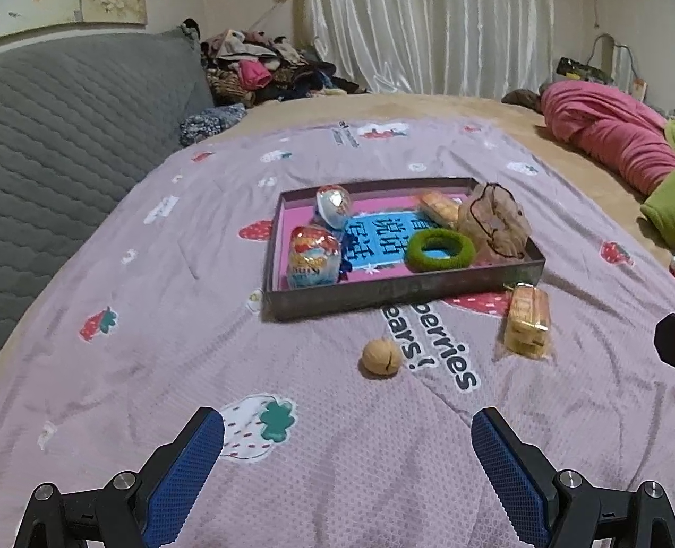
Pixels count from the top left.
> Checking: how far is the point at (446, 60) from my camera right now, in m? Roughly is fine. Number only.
2.19
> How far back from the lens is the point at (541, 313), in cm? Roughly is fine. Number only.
25
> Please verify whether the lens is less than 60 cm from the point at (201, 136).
No.
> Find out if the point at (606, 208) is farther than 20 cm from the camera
Yes.
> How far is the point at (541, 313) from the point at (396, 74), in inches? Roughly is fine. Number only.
100
